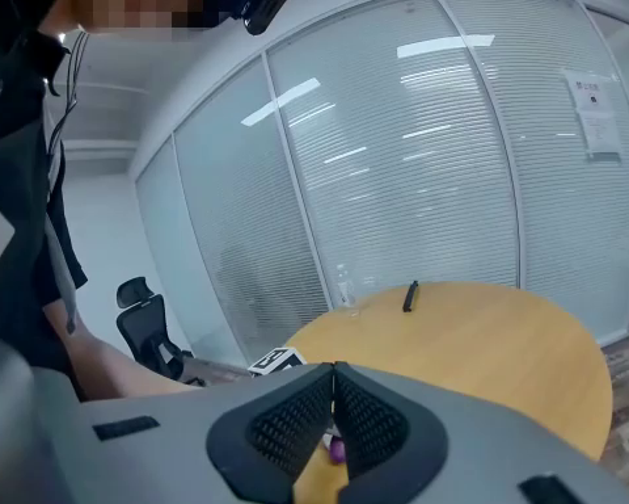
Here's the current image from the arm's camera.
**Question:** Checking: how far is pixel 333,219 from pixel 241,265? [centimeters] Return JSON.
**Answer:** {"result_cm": 82.4}

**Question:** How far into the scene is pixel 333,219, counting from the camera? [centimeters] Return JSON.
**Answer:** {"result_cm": 108.5}

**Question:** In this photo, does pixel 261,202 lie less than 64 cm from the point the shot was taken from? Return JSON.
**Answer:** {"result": false}

